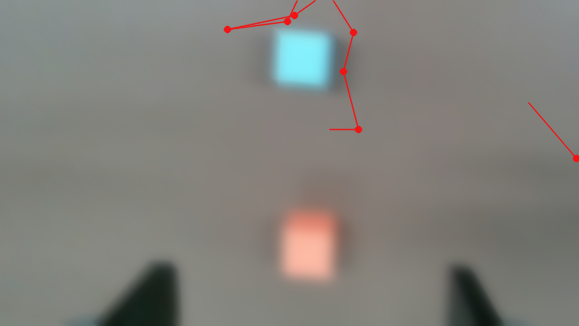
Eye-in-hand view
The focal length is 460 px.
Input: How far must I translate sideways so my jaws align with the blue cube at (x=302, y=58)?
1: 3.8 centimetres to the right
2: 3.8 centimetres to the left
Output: 2
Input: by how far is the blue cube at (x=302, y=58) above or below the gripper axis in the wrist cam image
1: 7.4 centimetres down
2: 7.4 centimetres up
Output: 2
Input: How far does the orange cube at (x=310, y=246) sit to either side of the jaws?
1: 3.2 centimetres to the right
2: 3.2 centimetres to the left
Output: 2
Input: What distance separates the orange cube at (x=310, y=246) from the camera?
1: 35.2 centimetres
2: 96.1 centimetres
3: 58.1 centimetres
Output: 3
